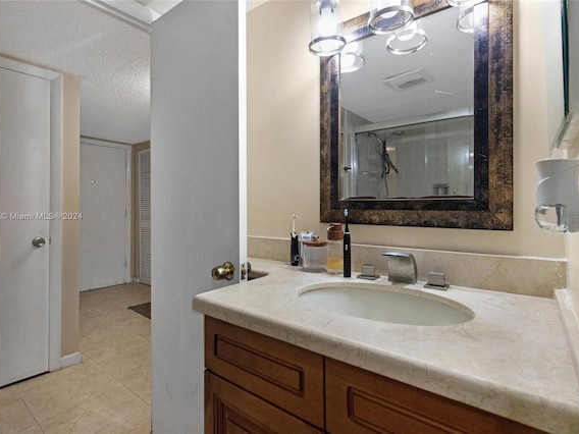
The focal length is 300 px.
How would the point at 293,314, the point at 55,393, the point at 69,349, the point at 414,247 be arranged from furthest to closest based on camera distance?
the point at 69,349
the point at 55,393
the point at 414,247
the point at 293,314

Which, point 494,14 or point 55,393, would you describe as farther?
point 55,393

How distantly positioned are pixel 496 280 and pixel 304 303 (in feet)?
2.04

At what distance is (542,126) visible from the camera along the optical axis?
0.93 metres

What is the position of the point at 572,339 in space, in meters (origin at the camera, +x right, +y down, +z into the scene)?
(0.48, 0.21, 0.54)

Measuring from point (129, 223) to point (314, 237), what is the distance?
4253mm

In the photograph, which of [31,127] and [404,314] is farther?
[31,127]

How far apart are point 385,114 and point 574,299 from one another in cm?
84

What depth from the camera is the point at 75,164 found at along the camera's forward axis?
7.30ft

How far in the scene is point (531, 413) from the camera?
418mm

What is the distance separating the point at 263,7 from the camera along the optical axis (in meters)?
1.64

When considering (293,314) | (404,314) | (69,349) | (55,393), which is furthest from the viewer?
(69,349)

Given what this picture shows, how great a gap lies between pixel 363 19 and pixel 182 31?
0.75m

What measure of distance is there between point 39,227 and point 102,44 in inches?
52.6

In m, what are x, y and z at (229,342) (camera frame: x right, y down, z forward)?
(-0.16, 0.34, 0.80)

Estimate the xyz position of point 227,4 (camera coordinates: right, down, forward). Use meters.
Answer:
(-0.22, -0.76, 1.07)

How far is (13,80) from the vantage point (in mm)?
1957

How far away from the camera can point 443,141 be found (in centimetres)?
111

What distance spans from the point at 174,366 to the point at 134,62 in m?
2.12

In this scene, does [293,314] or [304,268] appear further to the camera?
[304,268]

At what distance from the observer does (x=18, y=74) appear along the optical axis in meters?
1.98

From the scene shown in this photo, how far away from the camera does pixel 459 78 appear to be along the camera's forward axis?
107cm

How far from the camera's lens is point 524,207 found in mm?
961
